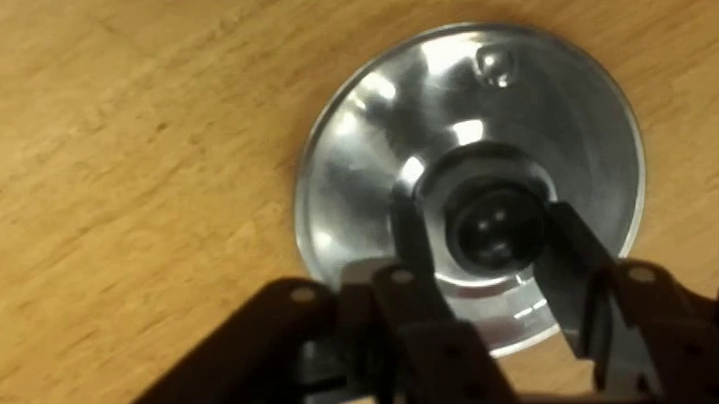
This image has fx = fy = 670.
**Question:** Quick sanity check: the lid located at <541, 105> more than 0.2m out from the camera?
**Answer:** no

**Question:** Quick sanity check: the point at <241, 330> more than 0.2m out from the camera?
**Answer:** no

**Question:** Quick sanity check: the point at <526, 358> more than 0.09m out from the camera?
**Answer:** yes

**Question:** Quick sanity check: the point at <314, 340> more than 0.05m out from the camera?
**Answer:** yes

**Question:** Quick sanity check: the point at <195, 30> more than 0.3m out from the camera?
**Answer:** no

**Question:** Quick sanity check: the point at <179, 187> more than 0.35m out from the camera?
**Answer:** no

